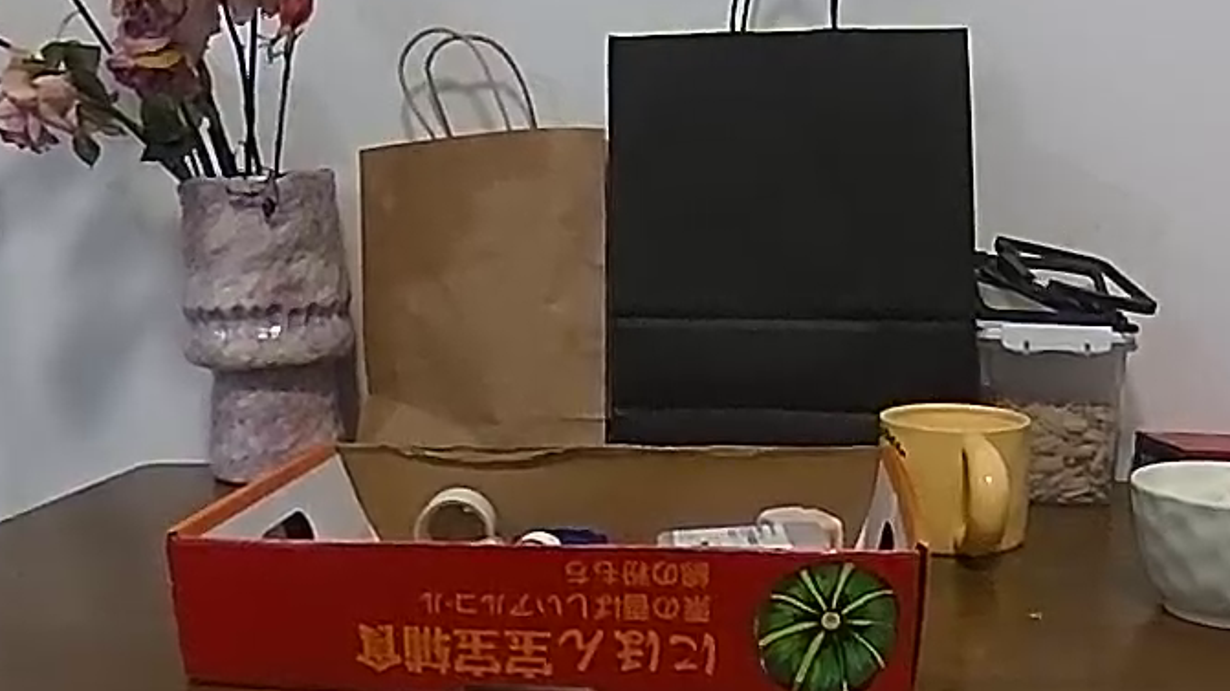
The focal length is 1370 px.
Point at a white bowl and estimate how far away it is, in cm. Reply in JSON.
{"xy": [1229, 537], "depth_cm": 59.0}
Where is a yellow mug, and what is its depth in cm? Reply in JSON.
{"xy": [965, 453], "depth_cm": 75.4}
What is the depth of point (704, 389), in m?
0.934
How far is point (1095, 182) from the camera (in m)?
0.923
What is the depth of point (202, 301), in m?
1.027
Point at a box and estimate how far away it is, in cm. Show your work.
Location: (292, 594)
Opposite edges: (171, 575), (922, 580)
Size in the image = √((922 − 171)² + (580 − 575)²) = 751 px
Physical size ≈ 32.4 cm
Distance from the camera = focal length × physical size / size in the image = 1370 × 32.4 / 751 = 59.1 cm
